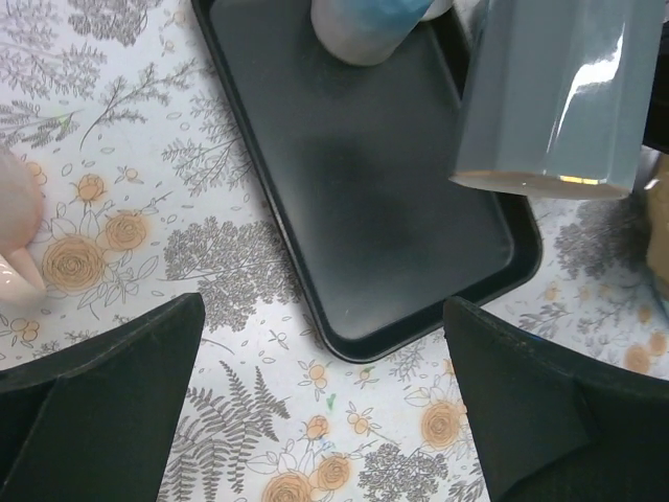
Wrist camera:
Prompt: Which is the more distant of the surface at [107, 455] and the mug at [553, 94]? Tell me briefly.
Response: Farther: the mug at [553, 94]

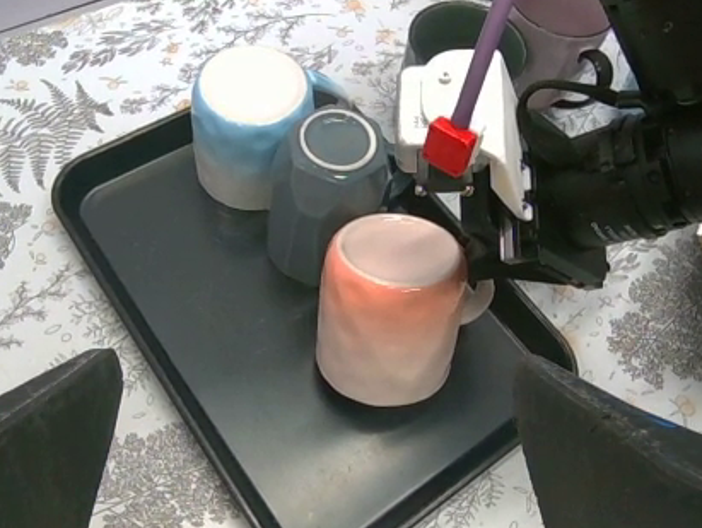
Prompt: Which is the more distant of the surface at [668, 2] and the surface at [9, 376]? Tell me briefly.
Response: Farther: the surface at [9, 376]

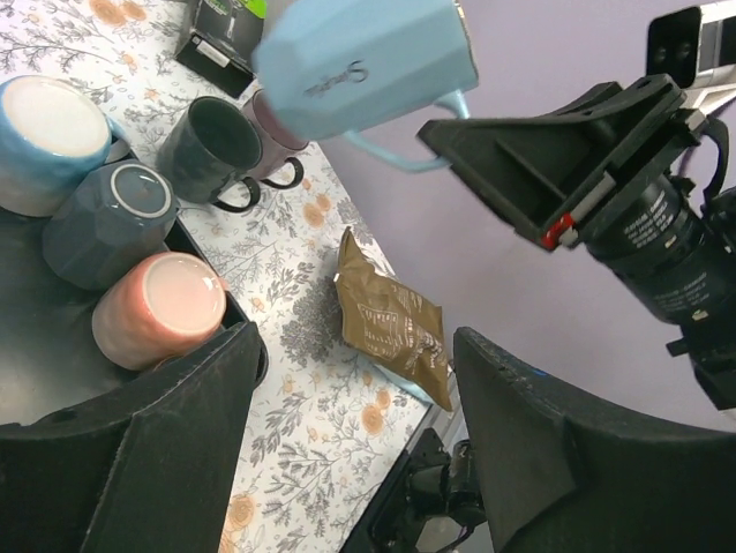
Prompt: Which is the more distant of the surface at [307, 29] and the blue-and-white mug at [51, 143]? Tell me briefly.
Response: Farther: the blue-and-white mug at [51, 143]

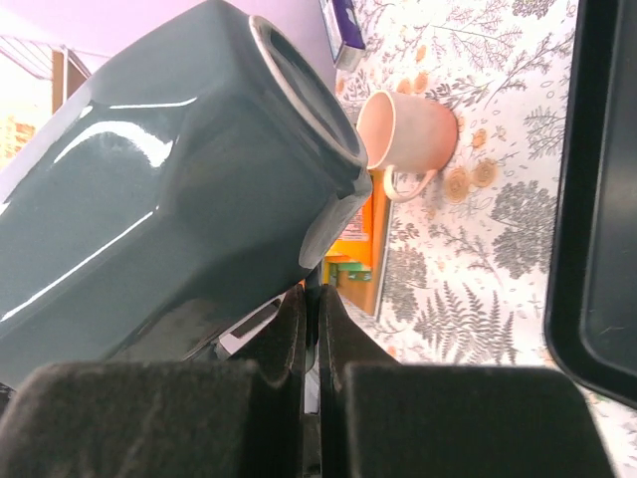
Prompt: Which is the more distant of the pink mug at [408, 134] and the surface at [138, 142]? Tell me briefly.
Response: Farther: the pink mug at [408, 134]

